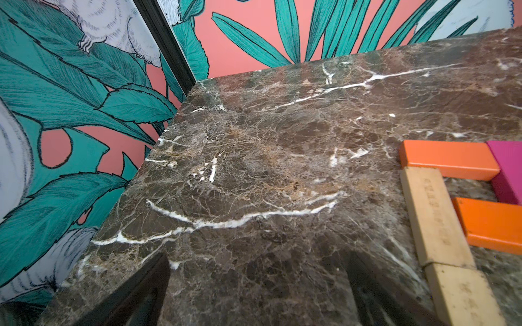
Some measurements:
> The tan block near (441, 243) is to the right of the end effector, true? Write 1 for yes and 0 for no.
1
> what is distance of the tan block near (441, 243) to the camera
Roughly is fine. Reply in plain English.
About 125 mm.
